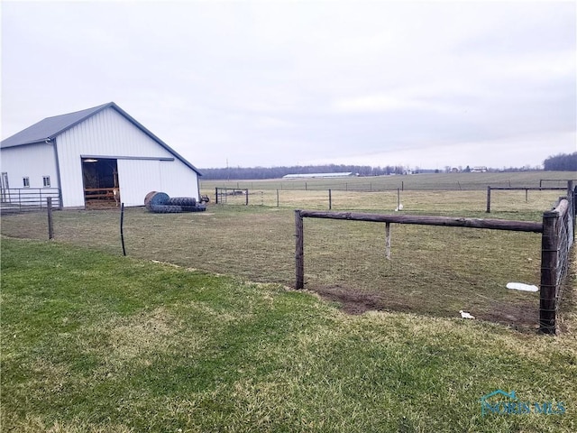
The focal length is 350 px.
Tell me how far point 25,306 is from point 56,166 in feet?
58.9

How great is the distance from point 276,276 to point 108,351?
309 cm

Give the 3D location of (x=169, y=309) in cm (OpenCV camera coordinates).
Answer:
(-148, 116, 440)

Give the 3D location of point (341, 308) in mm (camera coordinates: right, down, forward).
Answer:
(668, 1159, 4492)

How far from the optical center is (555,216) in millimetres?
3557

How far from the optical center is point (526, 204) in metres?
21.8

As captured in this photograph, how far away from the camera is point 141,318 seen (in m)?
4.15

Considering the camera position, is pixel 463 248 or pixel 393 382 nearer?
pixel 393 382

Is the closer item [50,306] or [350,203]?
[50,306]

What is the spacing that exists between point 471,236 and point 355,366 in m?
8.34

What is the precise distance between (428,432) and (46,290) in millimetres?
5275

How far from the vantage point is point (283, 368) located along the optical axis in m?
3.05

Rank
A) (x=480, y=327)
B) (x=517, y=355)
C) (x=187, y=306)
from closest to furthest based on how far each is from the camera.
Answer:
(x=517, y=355), (x=480, y=327), (x=187, y=306)

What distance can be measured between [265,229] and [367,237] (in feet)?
12.3

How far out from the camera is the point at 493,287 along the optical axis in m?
5.48

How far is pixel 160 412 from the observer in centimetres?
251

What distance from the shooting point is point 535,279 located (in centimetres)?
588

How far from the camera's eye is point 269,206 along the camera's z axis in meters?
22.7

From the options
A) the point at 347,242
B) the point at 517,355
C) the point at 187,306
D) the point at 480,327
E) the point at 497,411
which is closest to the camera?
the point at 497,411

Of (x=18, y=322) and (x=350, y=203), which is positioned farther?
(x=350, y=203)

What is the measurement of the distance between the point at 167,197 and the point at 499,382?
19366 millimetres

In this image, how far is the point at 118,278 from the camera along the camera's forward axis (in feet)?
18.7

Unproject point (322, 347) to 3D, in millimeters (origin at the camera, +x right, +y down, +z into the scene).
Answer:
(324, 1256, 3396)
